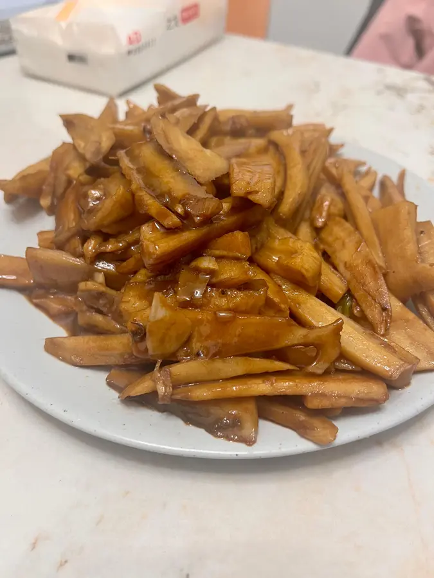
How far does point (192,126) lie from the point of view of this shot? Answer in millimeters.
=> About 391 millimeters.
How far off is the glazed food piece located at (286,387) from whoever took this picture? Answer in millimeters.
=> It's roughly 301 millimeters from the lens.
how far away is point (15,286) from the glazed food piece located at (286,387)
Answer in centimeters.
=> roughly 14.6 centimeters
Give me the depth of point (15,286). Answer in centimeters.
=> Around 35.6 centimeters.
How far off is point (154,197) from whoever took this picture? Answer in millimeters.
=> It's about 332 millimeters away.
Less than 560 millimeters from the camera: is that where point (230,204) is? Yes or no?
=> Yes
